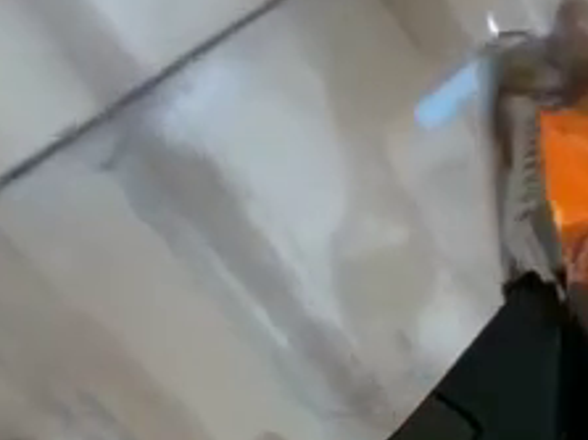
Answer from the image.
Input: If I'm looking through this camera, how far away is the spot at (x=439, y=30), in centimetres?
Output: 29.5 cm
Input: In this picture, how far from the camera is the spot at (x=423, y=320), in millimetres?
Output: 331 mm
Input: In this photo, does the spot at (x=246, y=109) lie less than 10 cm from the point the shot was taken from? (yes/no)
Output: no
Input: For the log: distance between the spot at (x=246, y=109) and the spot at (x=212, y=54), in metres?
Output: 0.022 m
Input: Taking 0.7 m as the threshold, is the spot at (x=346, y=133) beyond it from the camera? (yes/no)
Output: no
